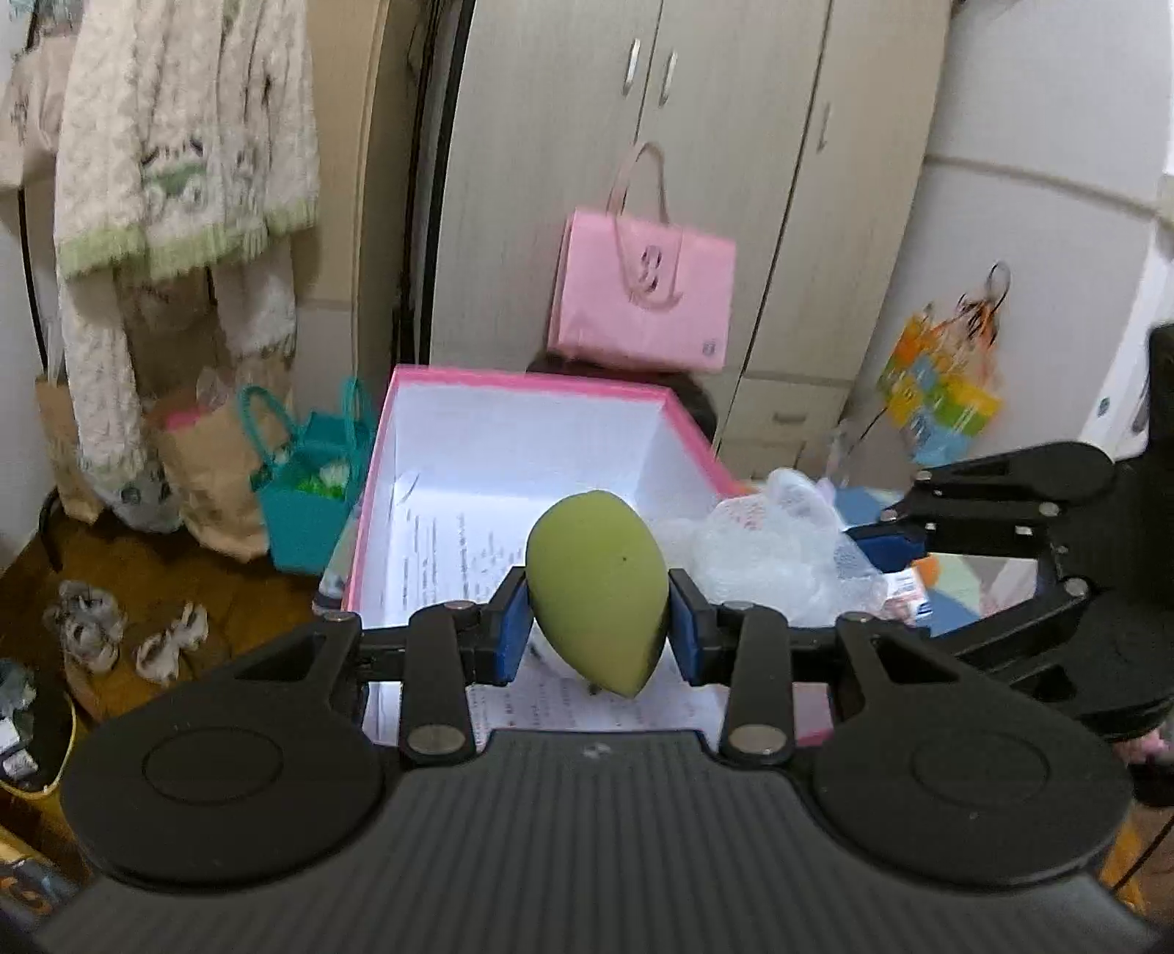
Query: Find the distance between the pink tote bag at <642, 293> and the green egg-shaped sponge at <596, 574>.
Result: 87.6 centimeters
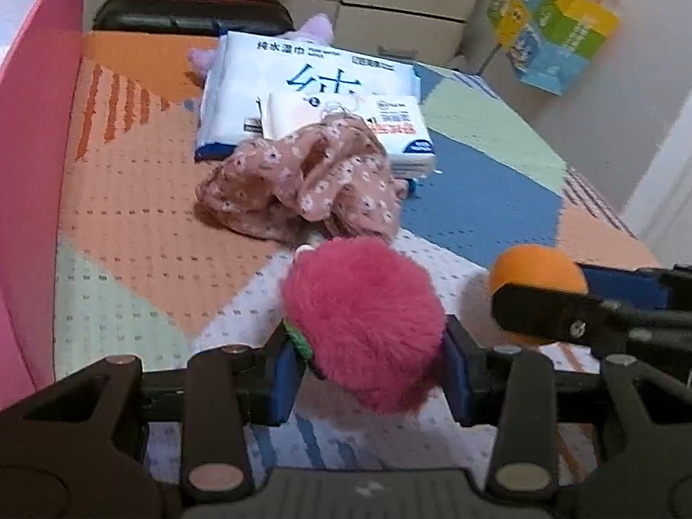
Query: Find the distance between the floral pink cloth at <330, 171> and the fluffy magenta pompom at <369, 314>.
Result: 9.4 centimeters
